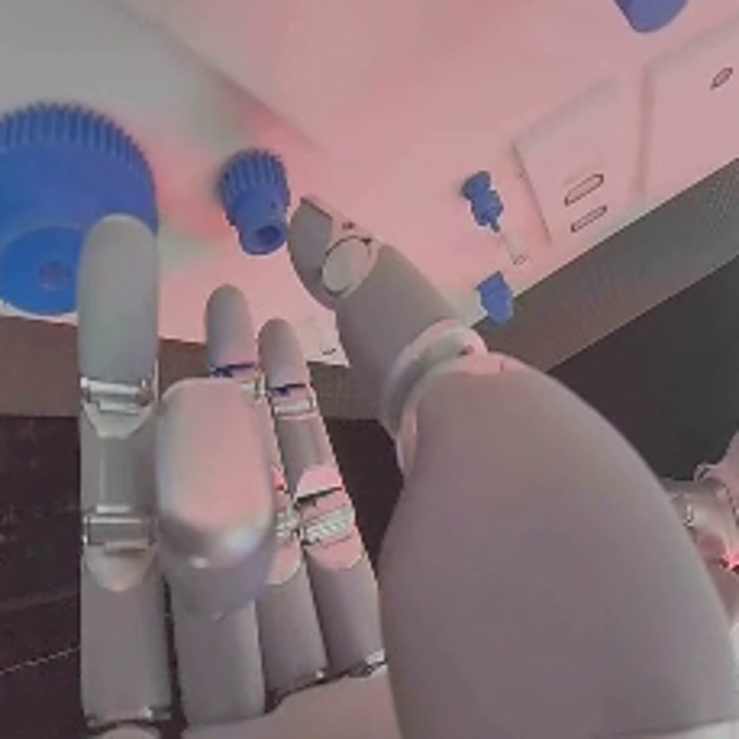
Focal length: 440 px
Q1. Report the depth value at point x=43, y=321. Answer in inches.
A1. 5.9 in

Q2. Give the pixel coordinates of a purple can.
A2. The camera can't see the purple can from here.

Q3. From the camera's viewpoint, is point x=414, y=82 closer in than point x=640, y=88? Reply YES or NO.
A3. YES

